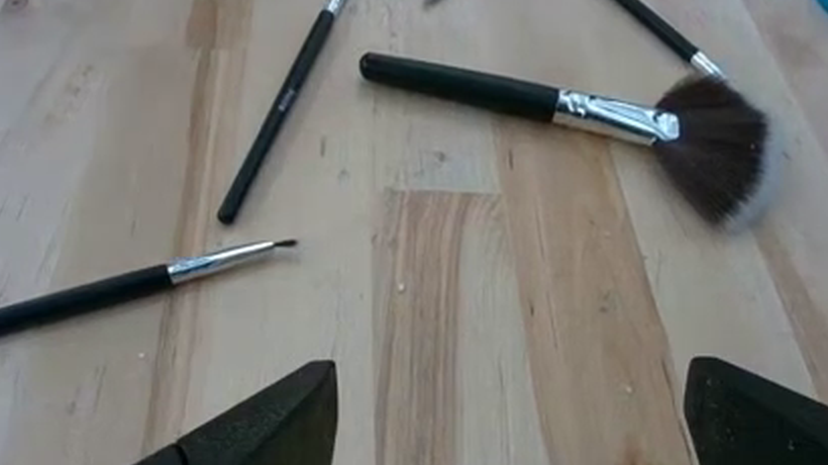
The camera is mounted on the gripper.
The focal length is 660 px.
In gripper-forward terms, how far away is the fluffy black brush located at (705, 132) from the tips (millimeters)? Roughly 135 mm
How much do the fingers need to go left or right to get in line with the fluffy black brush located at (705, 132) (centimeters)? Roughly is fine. Right 8 cm
